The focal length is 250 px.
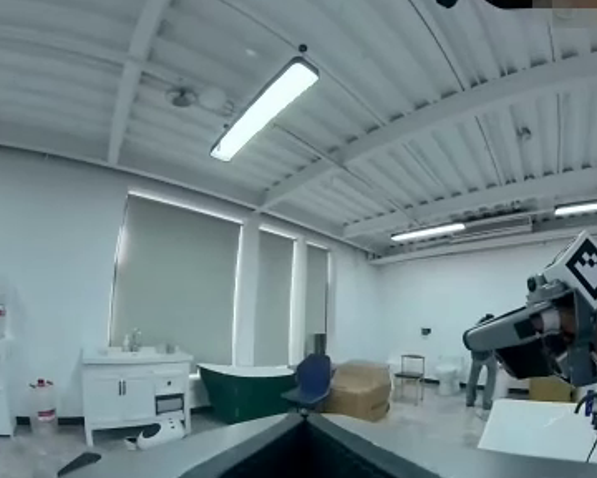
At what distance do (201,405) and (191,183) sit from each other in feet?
9.02

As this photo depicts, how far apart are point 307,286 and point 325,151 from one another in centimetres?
243.3

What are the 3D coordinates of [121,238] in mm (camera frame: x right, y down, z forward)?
(-2016, -79, 2581)

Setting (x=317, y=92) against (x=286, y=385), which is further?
(x=286, y=385)

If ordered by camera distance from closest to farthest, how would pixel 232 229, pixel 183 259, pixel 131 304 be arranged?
pixel 131 304
pixel 183 259
pixel 232 229

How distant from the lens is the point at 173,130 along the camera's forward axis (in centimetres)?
234.5

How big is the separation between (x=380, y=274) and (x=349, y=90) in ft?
14.26

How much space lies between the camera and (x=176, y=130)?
92.64 inches

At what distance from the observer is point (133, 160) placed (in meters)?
2.55

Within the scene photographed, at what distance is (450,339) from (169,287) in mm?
4847

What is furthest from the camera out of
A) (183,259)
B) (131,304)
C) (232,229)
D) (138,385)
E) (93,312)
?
(232,229)

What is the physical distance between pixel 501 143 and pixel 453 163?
58.6 centimetres

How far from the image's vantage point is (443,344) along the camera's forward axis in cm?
412.0

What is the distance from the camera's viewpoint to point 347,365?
2910mm

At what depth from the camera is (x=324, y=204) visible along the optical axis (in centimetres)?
392.9

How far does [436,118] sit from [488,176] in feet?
5.17

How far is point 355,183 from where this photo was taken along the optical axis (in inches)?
129.96

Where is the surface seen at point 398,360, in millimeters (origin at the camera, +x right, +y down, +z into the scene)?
(2154, 2541, 4651)

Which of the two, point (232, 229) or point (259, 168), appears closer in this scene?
point (259, 168)

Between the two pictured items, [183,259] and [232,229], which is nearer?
[183,259]

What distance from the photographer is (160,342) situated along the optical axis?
2.56m

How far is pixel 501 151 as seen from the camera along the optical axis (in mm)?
2278

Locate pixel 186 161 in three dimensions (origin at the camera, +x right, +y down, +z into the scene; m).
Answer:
(-1.312, -0.943, 2.872)
